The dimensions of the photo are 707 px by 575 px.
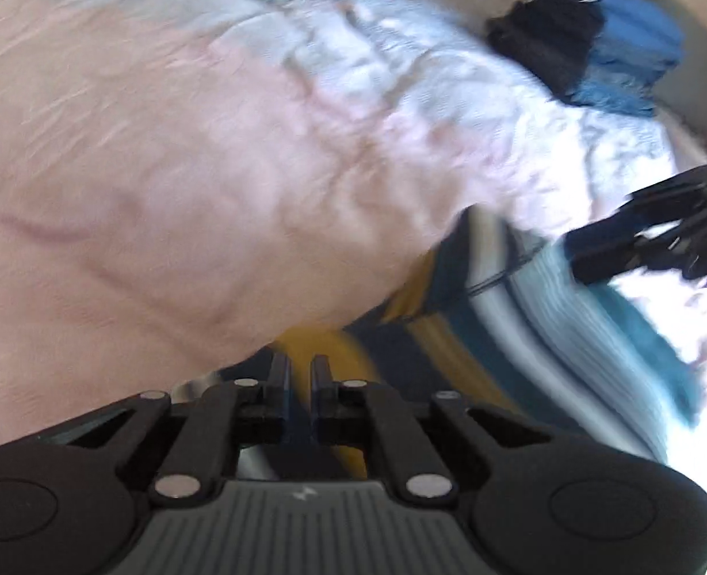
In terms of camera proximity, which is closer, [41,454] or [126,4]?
[41,454]

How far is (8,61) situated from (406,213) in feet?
1.901

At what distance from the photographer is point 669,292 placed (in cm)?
39.9

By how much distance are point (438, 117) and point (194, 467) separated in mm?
499

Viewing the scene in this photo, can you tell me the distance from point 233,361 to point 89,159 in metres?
0.232

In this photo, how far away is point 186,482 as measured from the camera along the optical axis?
62 mm

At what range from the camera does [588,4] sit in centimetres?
52.2

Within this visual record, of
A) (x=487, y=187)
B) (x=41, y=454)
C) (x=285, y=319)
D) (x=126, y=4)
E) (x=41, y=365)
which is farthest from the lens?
(x=126, y=4)

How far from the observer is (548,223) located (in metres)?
0.404

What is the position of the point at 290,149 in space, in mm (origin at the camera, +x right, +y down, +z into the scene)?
(-58, -132, 393)

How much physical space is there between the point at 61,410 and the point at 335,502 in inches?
8.71

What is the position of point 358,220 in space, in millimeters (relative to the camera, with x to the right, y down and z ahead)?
(4, -56, 359)

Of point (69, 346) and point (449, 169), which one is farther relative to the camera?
point (449, 169)

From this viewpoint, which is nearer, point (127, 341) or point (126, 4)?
point (127, 341)

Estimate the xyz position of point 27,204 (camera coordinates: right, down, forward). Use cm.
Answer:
(-26.5, -6.6, 27.4)

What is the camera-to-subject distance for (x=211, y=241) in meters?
0.306

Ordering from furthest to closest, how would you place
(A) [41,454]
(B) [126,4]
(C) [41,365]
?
(B) [126,4], (C) [41,365], (A) [41,454]

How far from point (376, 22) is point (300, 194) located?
18.44 inches

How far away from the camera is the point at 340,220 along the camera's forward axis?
0.355 m

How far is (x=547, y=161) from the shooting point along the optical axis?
0.475 meters

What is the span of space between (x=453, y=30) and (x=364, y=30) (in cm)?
22.0

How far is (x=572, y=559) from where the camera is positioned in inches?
1.86

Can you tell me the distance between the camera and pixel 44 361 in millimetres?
214
